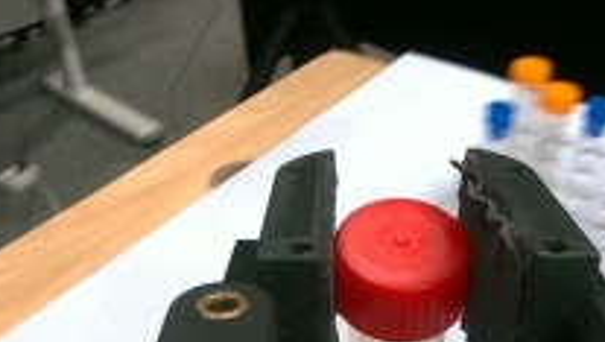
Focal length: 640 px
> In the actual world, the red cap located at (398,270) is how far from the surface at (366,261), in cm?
0.5 centimeters
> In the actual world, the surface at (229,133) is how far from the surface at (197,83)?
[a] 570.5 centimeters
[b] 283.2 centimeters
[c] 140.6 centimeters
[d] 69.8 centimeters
[c] 140.6 centimeters
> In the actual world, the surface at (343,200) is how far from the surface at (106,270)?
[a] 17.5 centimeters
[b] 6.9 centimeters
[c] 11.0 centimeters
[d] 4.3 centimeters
[a] 17.5 centimeters
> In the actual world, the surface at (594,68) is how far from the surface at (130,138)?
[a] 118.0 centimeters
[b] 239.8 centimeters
[a] 118.0 centimeters
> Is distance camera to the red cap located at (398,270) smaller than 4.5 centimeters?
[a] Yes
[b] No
[b] No
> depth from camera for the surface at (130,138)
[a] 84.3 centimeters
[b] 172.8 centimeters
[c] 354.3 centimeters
[b] 172.8 centimeters
